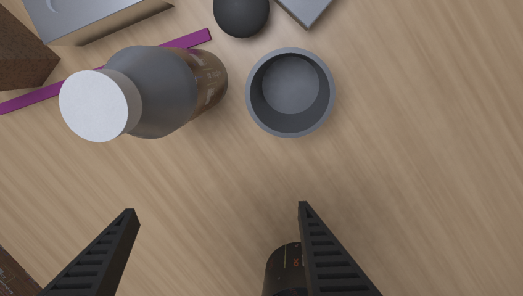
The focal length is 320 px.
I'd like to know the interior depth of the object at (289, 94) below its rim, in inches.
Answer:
2.4
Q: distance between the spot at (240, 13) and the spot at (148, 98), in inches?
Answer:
4.2
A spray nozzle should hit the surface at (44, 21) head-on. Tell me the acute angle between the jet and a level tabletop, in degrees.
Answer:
90
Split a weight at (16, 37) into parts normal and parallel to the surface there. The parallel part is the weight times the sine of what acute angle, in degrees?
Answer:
90
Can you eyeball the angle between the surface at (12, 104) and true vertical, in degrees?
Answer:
90
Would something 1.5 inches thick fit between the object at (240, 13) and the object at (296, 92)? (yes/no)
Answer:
No
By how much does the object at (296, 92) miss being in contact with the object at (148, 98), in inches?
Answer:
1.0
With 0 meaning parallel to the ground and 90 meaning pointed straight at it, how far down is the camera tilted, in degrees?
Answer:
73
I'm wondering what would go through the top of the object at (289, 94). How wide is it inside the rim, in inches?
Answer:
2.1
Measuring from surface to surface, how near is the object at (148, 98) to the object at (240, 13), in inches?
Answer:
0.8
